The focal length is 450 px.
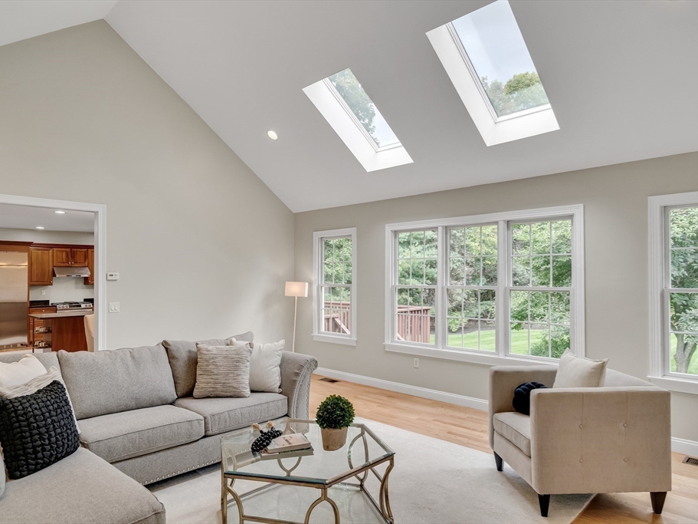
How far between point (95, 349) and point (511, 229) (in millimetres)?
4534

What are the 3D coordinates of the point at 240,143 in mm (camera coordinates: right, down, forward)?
(-1382, -1509, 5757)

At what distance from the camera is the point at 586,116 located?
143 inches

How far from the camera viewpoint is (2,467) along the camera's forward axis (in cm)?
188

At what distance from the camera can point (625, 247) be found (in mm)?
3872

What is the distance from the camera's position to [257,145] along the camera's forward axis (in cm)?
564

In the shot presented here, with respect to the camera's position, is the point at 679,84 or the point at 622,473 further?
the point at 679,84

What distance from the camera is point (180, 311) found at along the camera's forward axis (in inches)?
212

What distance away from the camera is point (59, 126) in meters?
4.51

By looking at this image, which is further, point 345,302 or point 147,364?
point 345,302

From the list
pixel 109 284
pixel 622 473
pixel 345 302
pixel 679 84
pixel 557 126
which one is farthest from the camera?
pixel 345 302

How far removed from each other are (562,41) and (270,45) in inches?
98.8

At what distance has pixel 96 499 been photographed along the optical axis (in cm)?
184

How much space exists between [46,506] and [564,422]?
2589 mm

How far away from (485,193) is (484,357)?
1.72 m

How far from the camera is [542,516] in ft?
8.64

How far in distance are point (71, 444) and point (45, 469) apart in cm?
19

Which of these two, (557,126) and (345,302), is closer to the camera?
(557,126)

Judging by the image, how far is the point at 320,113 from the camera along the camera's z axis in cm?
472

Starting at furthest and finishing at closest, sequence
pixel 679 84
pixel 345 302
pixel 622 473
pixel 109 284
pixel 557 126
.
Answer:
pixel 345 302
pixel 109 284
pixel 557 126
pixel 679 84
pixel 622 473

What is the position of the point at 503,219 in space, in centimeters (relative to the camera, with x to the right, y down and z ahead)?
(159, -43, 465)

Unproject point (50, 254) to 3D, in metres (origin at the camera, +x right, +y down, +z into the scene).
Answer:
(-6.38, -0.16, 9.58)

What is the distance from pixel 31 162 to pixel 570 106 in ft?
16.1
